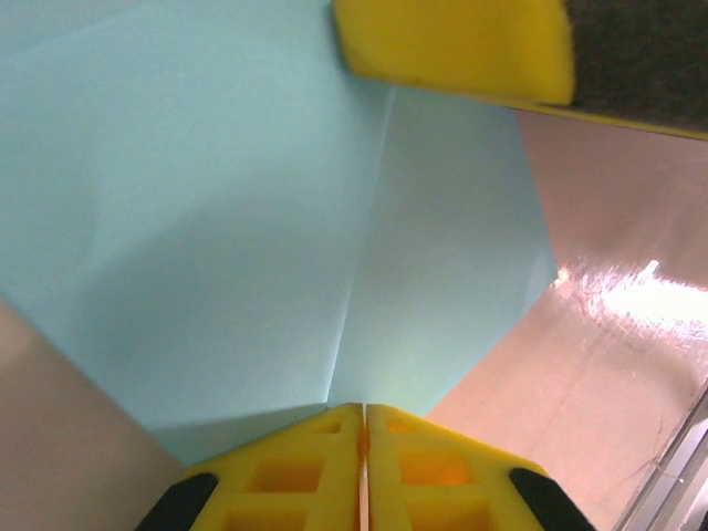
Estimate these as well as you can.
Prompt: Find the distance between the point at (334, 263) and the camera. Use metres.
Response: I'd say 0.083 m.

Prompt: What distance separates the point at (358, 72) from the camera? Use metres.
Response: It's about 0.072 m away.

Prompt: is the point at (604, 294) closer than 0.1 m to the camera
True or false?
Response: False

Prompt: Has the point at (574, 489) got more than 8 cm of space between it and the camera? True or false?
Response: True

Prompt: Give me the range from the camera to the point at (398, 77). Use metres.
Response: Roughly 0.065 m.

